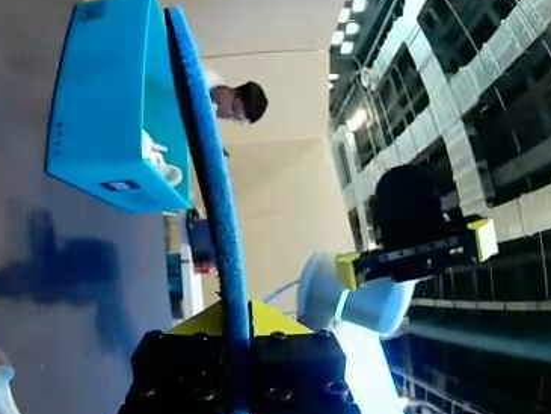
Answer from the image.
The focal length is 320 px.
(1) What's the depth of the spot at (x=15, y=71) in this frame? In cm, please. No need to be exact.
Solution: 25 centimetres.
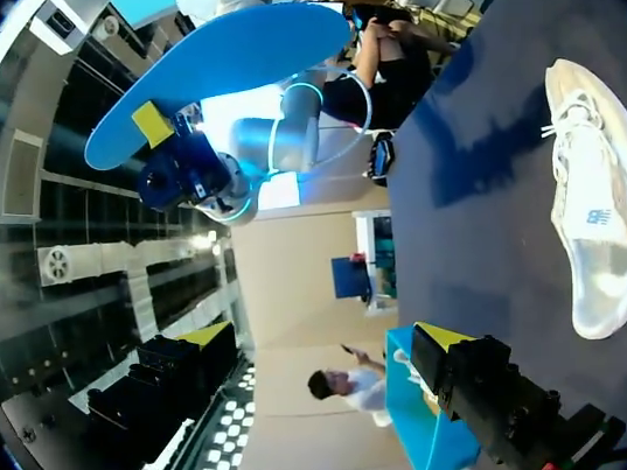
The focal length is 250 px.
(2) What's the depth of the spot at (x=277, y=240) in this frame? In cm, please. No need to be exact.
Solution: 234 centimetres.
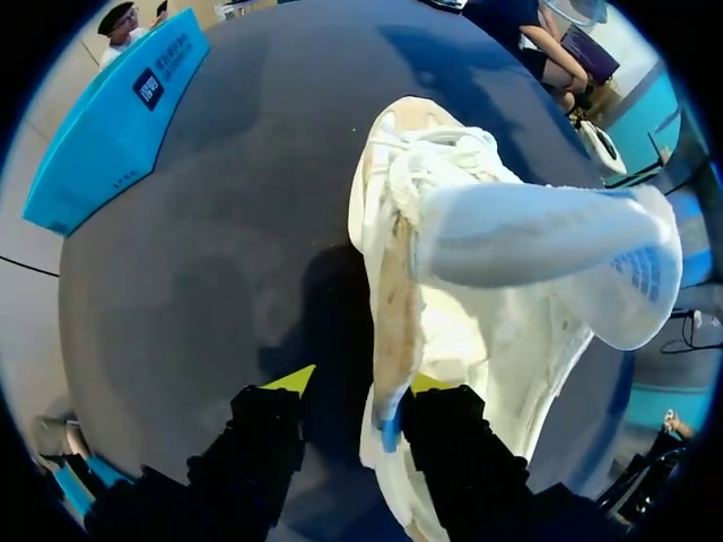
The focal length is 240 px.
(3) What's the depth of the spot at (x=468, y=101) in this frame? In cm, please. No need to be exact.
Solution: 21 centimetres.
